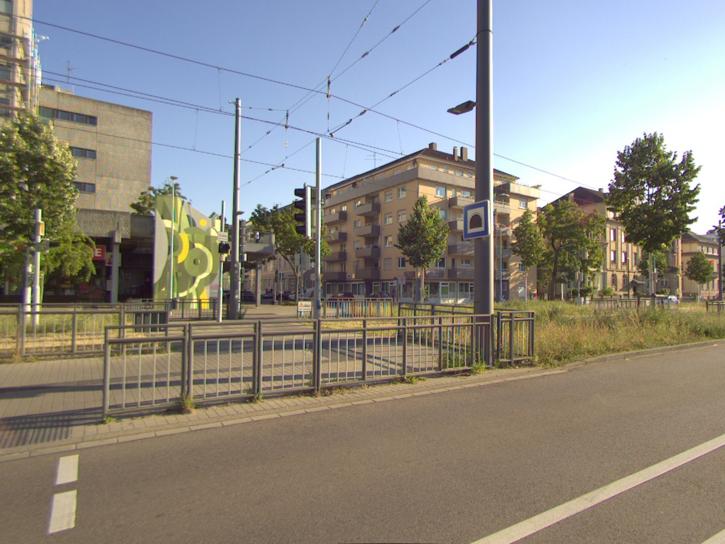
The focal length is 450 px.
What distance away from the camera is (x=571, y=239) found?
6726 cm

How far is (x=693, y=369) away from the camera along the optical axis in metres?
7.52

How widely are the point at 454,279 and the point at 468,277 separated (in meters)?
2.41

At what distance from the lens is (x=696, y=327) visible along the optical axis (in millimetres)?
12803

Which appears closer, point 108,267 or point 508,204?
point 108,267

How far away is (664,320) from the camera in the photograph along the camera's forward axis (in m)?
13.7

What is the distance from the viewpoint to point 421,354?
29.0 feet

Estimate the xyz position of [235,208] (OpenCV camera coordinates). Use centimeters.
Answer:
(-562, -271, 2039)

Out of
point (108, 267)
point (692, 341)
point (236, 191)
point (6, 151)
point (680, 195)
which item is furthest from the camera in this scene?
point (108, 267)

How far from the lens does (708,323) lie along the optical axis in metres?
12.7

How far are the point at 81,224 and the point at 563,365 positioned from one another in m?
33.1

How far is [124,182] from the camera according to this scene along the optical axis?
5162cm

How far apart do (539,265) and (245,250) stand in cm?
4716

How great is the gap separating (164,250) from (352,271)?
3150 cm

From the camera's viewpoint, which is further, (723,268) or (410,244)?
(723,268)

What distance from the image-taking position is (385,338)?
431 inches

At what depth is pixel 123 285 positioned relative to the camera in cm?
4815

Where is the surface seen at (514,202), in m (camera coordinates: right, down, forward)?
(20.25, -8.82, 58.16)

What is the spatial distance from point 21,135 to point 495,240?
51.6m

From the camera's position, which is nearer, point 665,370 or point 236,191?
point 665,370

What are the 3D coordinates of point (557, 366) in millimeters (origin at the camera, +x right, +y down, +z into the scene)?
(3430, 1608, 7629)

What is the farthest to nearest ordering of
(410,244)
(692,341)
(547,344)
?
(410,244)
(692,341)
(547,344)

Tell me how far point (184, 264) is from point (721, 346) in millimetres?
33595
